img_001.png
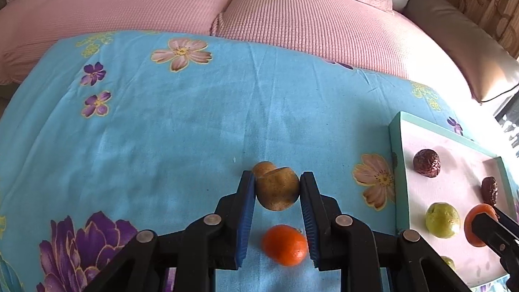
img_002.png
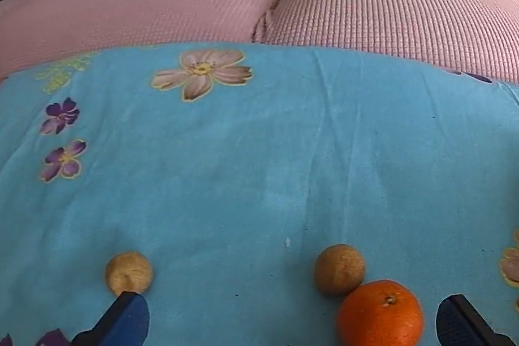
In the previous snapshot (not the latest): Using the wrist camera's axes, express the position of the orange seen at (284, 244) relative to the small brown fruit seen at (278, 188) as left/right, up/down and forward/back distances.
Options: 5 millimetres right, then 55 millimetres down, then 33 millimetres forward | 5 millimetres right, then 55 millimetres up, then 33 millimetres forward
5 millimetres right, then 55 millimetres down, then 33 millimetres forward
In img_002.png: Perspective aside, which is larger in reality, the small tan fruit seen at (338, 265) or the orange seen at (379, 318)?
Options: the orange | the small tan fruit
the orange
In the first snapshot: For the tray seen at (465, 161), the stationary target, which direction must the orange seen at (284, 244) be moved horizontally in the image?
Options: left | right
right
